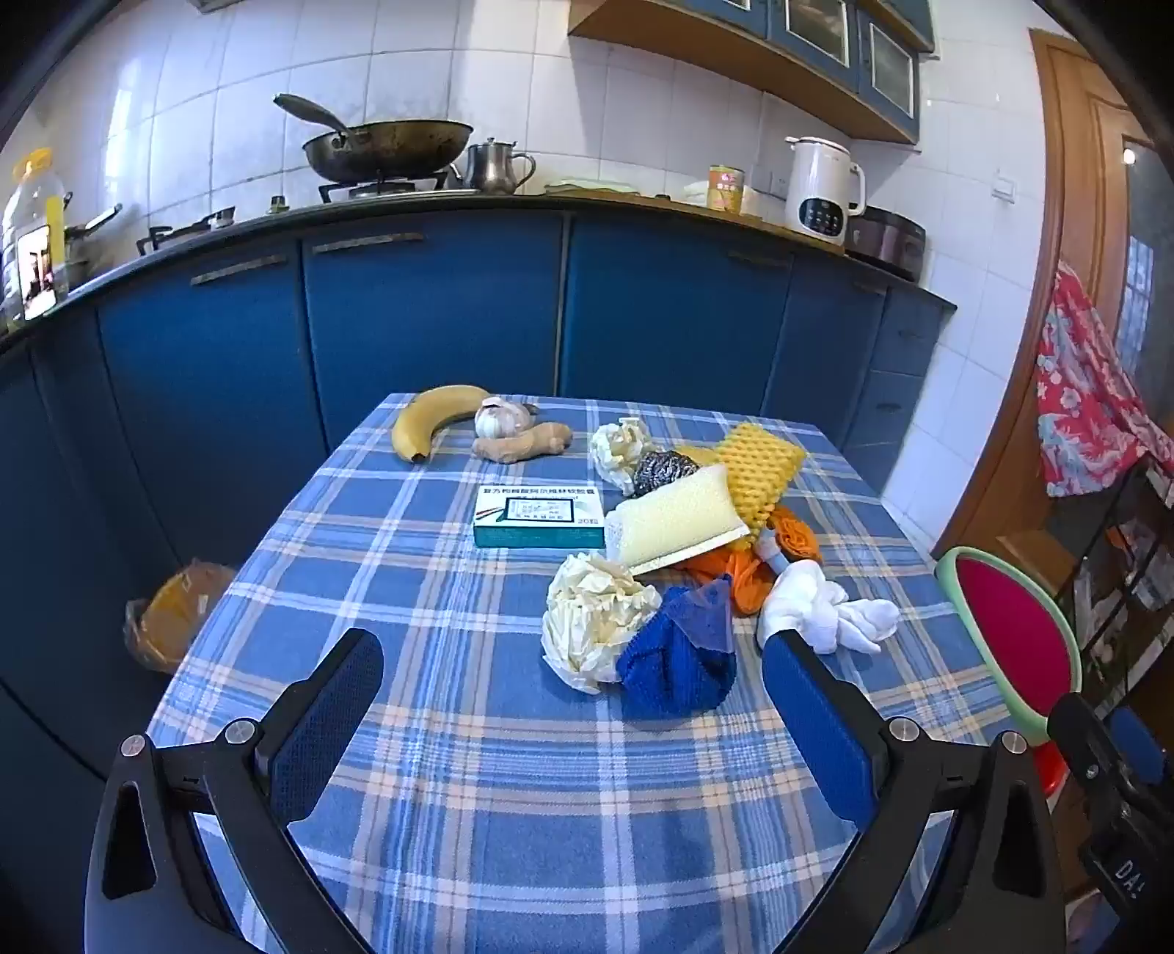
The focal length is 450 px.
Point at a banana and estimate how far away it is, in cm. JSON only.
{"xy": [428, 421], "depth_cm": 41.6}
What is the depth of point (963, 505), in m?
1.061
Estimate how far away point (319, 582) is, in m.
0.263
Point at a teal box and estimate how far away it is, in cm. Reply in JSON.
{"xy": [539, 518], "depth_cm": 30.9}
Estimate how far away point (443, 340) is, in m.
0.617
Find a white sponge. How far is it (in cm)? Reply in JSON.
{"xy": [678, 520], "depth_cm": 27.3}
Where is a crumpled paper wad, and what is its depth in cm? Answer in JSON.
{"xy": [590, 624], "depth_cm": 20.9}
